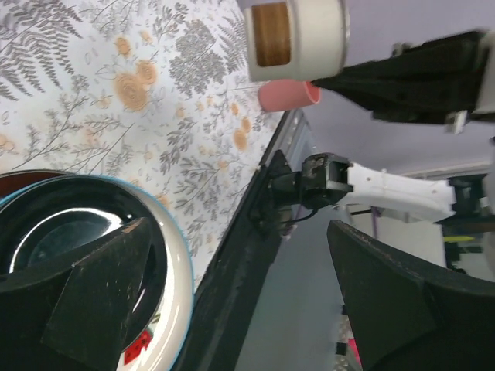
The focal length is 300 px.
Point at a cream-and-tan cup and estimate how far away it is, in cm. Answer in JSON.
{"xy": [296, 38], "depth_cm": 25.4}
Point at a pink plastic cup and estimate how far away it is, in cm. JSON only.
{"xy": [279, 96], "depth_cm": 58.4}
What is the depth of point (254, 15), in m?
0.256
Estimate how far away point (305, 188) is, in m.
0.509
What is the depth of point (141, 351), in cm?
27.9
